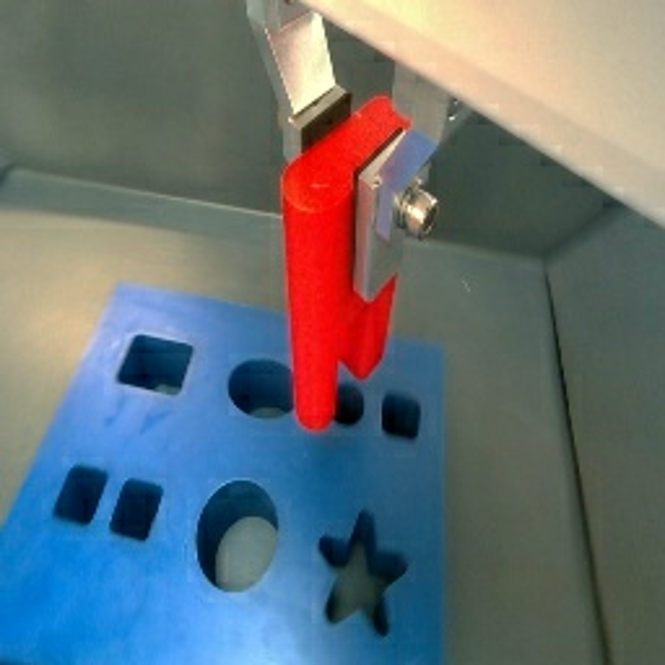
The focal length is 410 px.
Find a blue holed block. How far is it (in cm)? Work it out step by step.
Location: (177, 427)
Endpoints: (29, 475), (442, 475)
Size in pixels = 442 - 29 = 413 px
Actual size ≈ 22.9 cm
Distance = focal length · actual size / size in pixels = 410 · 22.9 / 413 = 22.7 cm
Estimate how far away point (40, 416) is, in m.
0.291
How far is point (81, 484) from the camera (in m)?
0.231
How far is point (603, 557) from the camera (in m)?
0.247
